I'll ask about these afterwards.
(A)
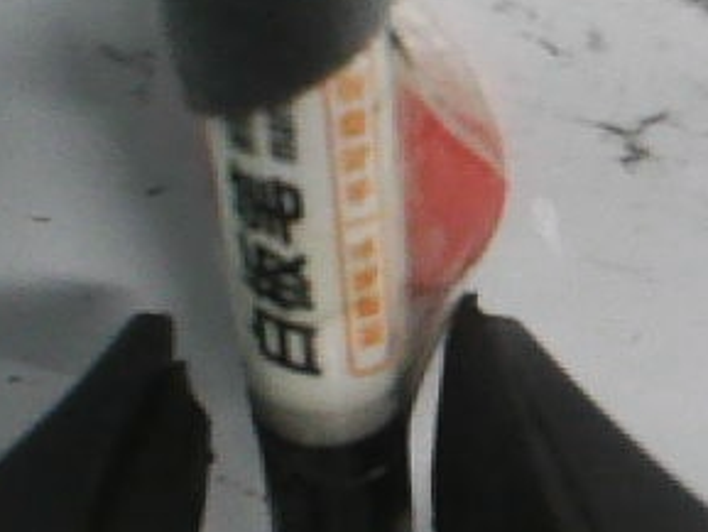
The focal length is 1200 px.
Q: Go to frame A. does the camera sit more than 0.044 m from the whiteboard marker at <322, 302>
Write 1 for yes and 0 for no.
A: 1
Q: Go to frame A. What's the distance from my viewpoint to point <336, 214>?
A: 0.094 m
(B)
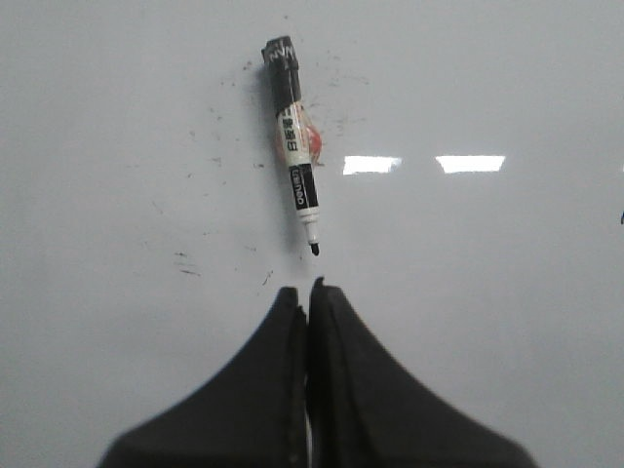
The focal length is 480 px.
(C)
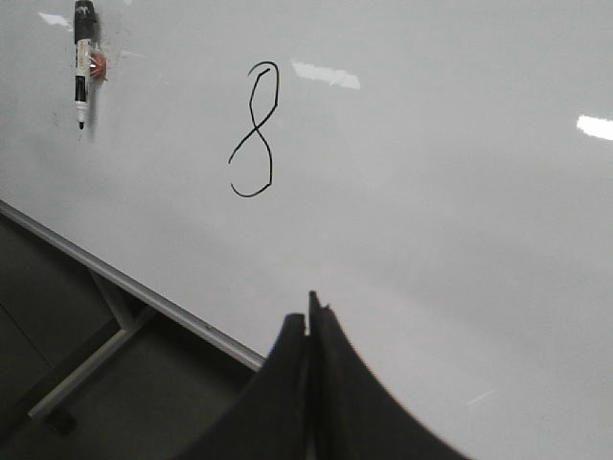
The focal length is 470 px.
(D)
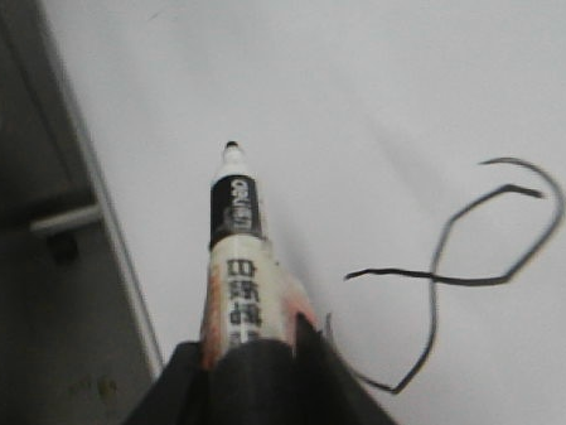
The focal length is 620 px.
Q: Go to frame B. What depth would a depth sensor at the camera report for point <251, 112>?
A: 0.317 m
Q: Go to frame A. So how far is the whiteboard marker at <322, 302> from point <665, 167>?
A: 0.040 m
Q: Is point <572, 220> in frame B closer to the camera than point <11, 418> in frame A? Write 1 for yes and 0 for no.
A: 0
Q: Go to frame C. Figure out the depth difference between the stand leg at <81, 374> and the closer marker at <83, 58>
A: 0.656 m
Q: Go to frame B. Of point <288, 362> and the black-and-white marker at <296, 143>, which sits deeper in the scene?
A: the black-and-white marker at <296, 143>
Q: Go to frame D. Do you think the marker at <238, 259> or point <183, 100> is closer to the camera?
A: the marker at <238, 259>
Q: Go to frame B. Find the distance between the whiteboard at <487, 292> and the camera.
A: 0.320 m
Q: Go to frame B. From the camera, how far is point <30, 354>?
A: 0.322 m
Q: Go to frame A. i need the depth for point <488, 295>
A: 0.131 m
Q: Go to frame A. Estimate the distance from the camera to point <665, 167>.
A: 0.119 m
